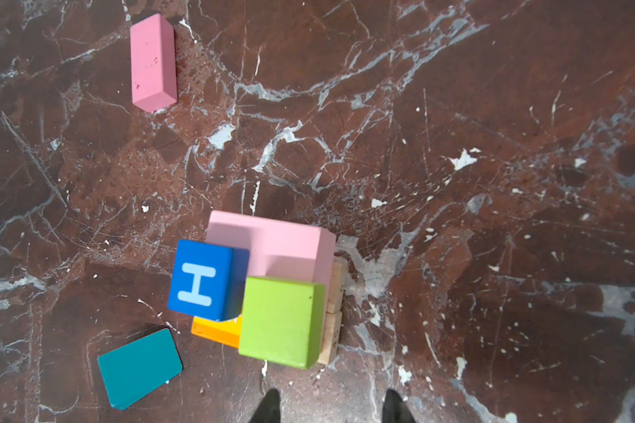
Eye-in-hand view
To drag the green cube at column 283, row 305 away from the pink block at column 152, row 82, should I pull it leftward in the picture?
No.

If the picture were mirrored top-to-bottom, would the pink block at column 152, row 82 then sit nearer the top edge than the green cube at column 283, row 305?
No.

Suppose a bug flipped the camera feed horizontally. Would the pink block at column 152, row 82 then show up to the left or right of the green cube at column 283, row 305?
Right.

